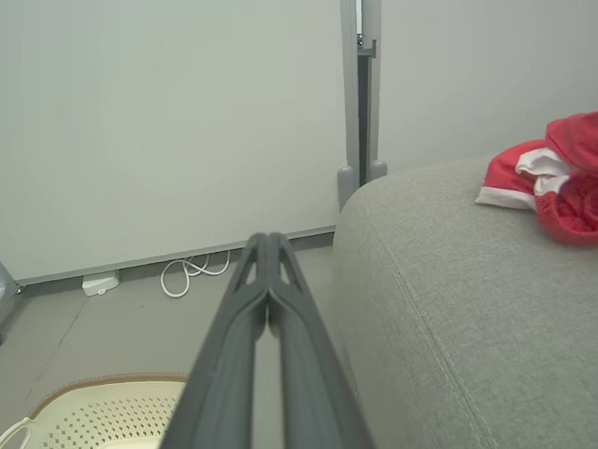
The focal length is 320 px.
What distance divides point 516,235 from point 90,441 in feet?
2.19

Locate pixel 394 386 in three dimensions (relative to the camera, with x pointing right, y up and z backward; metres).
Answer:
(0.081, -0.139, -0.282)

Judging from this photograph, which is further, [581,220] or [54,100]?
[54,100]

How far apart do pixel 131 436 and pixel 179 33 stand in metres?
0.72

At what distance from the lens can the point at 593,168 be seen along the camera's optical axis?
0.878 feet

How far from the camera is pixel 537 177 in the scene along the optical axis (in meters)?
0.31

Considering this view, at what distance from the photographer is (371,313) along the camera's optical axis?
344mm

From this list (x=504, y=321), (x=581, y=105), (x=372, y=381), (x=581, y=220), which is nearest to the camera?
(x=504, y=321)

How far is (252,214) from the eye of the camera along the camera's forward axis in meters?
0.81

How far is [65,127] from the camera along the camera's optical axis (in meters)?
0.64

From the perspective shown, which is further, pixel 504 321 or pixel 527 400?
pixel 504 321

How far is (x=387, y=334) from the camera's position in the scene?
0.31 metres

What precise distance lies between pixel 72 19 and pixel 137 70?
0.14 metres

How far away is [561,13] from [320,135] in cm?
53.5

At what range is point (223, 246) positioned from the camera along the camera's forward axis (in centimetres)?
85.2

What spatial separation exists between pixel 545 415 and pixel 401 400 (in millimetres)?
102

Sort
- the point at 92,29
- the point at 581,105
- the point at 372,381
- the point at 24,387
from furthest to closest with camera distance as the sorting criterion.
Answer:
the point at 581,105
the point at 24,387
the point at 92,29
the point at 372,381

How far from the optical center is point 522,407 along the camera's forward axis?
19.8cm

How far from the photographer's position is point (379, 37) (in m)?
0.64

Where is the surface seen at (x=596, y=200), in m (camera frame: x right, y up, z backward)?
(0.248, 0.020, -0.281)

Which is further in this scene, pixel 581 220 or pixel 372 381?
pixel 372 381

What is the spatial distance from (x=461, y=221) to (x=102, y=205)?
2.476ft

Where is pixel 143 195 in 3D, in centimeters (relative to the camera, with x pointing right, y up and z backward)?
(-37.4, 6.9, -74.4)
